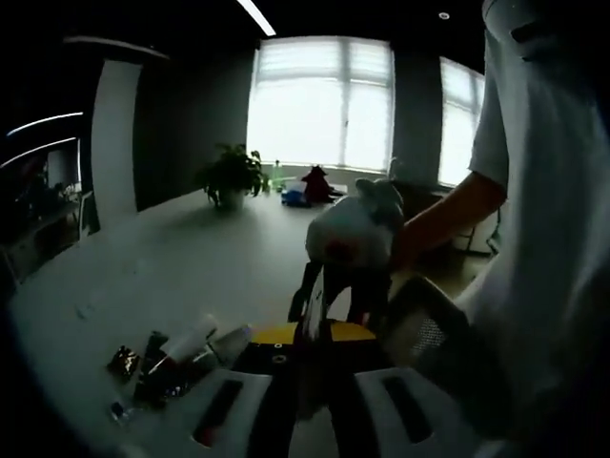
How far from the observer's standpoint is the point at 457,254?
2311mm

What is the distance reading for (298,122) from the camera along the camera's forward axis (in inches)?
88.40

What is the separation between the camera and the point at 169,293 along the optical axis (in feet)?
1.231

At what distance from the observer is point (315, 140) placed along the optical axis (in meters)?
2.312

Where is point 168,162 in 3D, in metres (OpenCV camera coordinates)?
(-2.229, -1.045, 2.495)

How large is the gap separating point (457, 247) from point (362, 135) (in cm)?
200.8

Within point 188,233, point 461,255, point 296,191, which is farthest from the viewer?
point 461,255

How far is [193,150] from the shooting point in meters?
2.422

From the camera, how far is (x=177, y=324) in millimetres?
298

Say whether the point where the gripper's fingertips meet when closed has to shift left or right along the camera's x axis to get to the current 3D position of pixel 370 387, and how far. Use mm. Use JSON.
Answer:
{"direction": "right", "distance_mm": 23}

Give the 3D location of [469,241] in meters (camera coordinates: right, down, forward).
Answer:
(2.064, 0.166, 2.008)

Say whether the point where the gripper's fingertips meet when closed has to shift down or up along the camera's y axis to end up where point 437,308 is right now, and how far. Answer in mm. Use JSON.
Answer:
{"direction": "down", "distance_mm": 51}

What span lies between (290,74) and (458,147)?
94.09 inches

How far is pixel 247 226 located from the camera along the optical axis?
791 mm

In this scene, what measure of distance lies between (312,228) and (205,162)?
2.901 metres

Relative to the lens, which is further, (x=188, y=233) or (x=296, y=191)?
(x=296, y=191)

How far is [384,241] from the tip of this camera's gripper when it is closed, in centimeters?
8.6

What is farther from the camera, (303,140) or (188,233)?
(303,140)

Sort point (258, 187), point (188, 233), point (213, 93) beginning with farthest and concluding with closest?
point (213, 93), point (258, 187), point (188, 233)

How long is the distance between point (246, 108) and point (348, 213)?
8.729 ft

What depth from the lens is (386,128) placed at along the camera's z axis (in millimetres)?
2113

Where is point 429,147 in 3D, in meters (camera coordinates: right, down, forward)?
(1.473, -1.002, 2.025)

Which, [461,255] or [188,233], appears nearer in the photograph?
[188,233]

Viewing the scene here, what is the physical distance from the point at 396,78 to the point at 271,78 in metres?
1.588

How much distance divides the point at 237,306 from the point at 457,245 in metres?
2.921

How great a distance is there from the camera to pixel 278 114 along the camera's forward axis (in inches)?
87.78

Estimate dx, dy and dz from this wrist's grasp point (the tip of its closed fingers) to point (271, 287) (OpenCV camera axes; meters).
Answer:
(-0.087, 0.086, 0.329)
